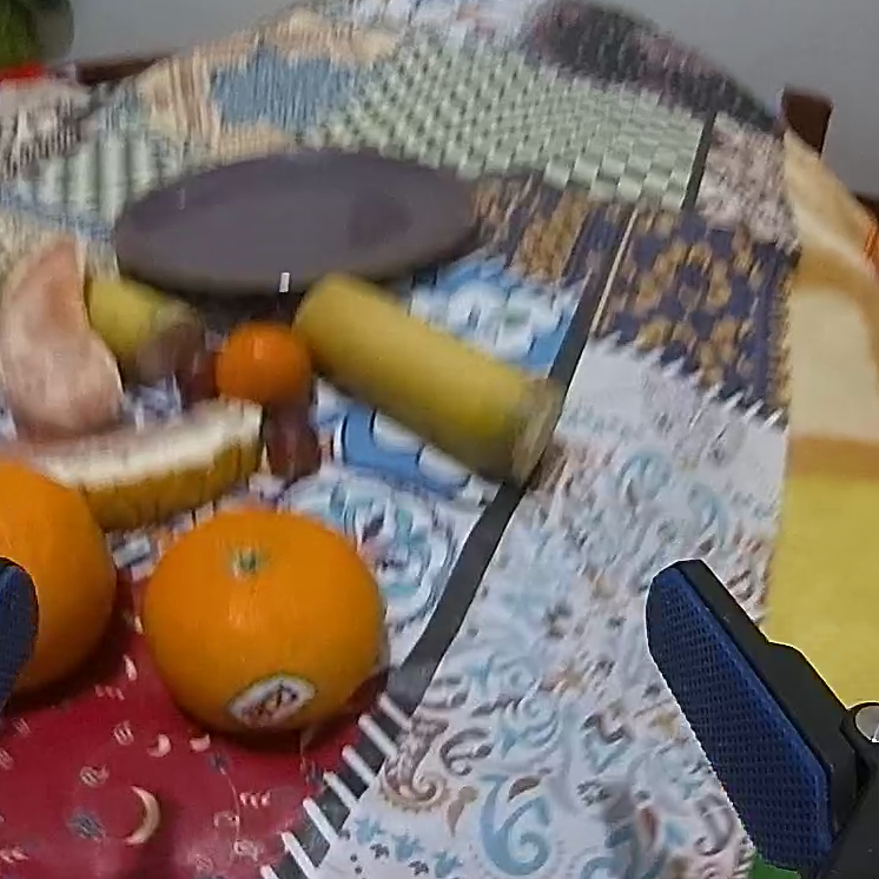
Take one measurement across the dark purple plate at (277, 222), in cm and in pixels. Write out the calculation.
Physical span ≈ 18.7 cm
Opposite edges: (116, 249), (471, 194)
Span in the image = √((471 - 116)² + (249 - 194)²) = 359 px
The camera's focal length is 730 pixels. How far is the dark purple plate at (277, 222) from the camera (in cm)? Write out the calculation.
Depth = focal length · physical span / span in the image = 730 · 18.7 / 359 = 38.0 cm
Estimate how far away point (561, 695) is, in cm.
17.6
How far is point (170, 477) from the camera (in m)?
0.230
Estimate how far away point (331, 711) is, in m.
0.164
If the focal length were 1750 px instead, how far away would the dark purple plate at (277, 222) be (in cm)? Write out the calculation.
Depth = focal length · physical span / span in the image = 1750 · 18.7 / 359 = 91.2 cm
